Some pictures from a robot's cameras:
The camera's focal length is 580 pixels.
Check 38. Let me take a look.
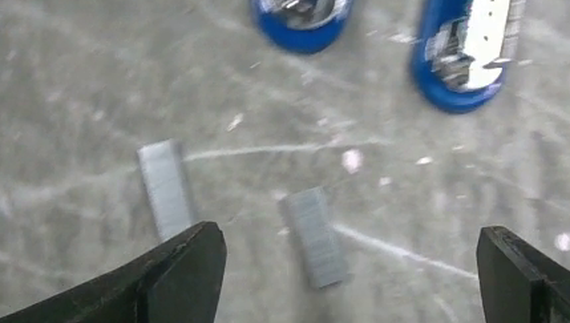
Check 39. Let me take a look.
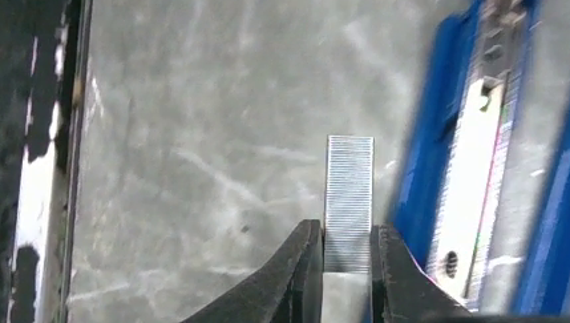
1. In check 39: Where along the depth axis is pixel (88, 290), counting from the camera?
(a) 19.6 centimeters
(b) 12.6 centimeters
a
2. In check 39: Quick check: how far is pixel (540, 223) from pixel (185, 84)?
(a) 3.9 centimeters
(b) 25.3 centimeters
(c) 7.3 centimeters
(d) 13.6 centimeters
d
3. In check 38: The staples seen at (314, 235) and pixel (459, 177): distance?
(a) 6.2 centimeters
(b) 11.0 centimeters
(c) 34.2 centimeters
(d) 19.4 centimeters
a
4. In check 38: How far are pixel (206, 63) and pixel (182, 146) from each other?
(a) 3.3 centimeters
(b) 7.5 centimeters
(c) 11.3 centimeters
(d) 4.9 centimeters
a
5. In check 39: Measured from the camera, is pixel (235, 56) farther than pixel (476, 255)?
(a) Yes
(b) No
a
